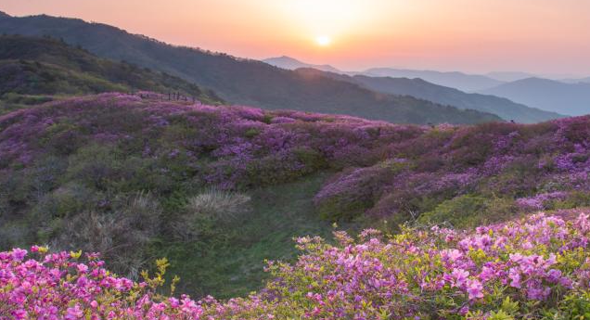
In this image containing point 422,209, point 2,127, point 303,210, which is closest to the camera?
point 422,209

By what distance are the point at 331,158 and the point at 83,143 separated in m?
10.5

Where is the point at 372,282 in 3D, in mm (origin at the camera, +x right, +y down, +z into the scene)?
(625, 979, 3794)

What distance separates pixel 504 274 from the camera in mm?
3336

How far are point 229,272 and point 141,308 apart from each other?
831 cm

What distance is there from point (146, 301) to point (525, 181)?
38.8ft

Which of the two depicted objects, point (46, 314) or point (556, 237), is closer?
point (46, 314)

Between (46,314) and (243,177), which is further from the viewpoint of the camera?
(243,177)

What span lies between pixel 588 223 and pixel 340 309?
2839mm

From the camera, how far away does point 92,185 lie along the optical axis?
16.8 m

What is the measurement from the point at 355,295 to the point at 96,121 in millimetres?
22271

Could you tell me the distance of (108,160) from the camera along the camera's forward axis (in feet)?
60.5

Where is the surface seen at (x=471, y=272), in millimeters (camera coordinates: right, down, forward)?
(1337, 847, 3506)

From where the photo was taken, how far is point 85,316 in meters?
3.59

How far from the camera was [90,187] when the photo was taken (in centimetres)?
1657

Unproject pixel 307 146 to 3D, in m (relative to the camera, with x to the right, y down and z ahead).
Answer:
(0.56, -0.51, 19.09)

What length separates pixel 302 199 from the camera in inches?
619

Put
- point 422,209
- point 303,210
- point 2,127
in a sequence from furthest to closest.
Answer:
1. point 2,127
2. point 303,210
3. point 422,209

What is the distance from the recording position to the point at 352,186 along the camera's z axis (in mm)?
15044

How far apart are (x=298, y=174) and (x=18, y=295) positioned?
1430 centimetres

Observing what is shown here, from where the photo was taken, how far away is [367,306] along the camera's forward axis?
11.4ft

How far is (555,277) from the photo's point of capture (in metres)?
3.24

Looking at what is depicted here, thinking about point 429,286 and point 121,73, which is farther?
point 121,73
